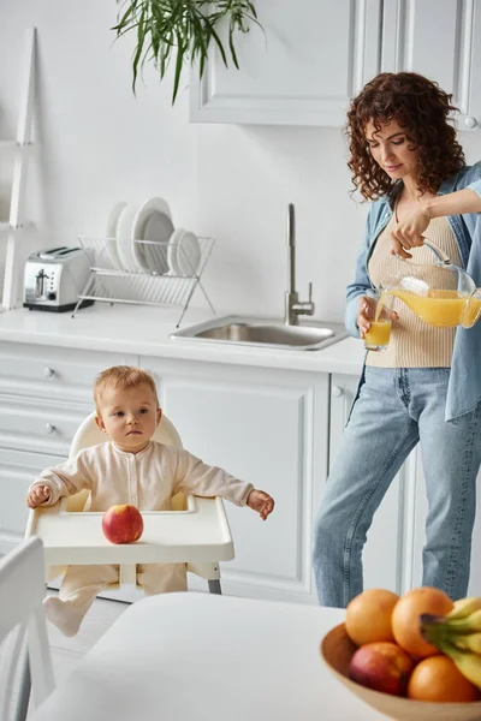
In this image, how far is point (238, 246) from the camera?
367 centimetres

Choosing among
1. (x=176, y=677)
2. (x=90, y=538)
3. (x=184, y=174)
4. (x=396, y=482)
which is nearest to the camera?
(x=176, y=677)

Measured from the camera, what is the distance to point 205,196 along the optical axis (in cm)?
369

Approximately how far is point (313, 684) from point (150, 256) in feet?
7.71

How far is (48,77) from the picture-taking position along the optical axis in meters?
3.84

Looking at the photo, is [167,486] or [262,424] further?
[262,424]

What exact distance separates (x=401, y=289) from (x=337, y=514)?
559 mm

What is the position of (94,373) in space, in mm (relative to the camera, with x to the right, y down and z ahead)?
(-433, 37, 3295)

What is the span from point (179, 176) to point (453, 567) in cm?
180

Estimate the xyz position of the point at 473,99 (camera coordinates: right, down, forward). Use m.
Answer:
(0.61, -0.68, 2.91)

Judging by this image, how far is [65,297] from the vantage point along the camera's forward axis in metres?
3.66

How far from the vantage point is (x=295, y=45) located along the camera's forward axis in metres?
3.11

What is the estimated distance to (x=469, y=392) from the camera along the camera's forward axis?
2303mm

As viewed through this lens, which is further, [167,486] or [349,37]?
[349,37]

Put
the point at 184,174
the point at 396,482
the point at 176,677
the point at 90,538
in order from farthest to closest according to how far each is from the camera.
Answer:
the point at 184,174
the point at 396,482
the point at 90,538
the point at 176,677

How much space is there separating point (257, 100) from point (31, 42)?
1.04 meters

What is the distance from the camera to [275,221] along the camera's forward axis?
3.61m

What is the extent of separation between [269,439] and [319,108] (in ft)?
3.08

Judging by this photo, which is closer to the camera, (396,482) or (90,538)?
(90,538)

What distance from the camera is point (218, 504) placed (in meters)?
2.28

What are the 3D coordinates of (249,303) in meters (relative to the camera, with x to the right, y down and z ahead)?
(0.03, -0.19, 3.69)

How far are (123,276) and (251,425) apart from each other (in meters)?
0.95

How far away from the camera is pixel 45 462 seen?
341 cm
